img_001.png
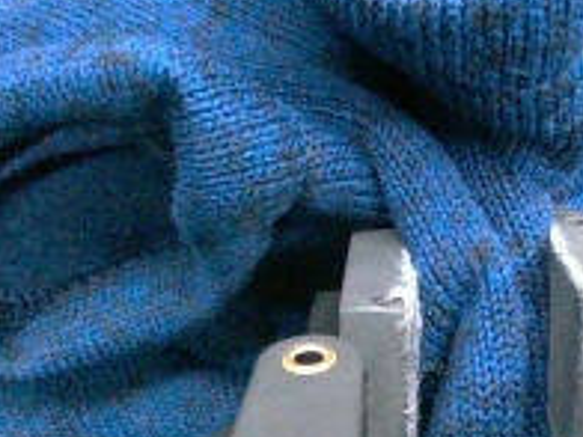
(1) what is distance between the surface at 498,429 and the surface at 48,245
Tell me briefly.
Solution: It comes to 2.7 inches.
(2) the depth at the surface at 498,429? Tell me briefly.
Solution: About 3.3 inches.
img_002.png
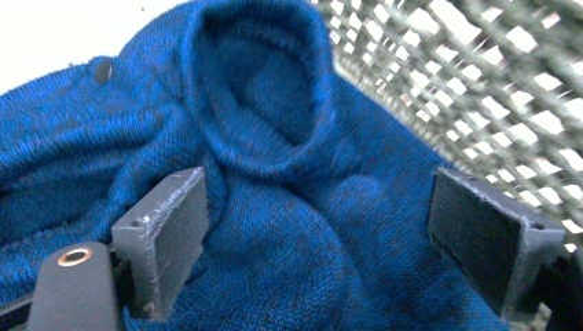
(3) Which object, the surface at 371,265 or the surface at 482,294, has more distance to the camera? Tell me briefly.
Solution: That would be the surface at 371,265.
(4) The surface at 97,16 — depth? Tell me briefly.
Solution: Estimated at 7.1 inches.
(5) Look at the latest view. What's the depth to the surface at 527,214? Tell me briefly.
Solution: I'd estimate 2.7 inches.
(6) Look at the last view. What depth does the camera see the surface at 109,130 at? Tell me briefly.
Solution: Maybe 3.8 inches.
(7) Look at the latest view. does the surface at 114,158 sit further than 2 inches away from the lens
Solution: yes
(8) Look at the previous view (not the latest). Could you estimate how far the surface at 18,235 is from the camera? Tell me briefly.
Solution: Estimated at 4.0 inches.
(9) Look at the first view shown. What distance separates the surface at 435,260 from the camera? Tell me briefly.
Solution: Estimated at 3.5 inches.
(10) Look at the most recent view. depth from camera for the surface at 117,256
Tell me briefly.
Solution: Estimated at 2.6 inches.
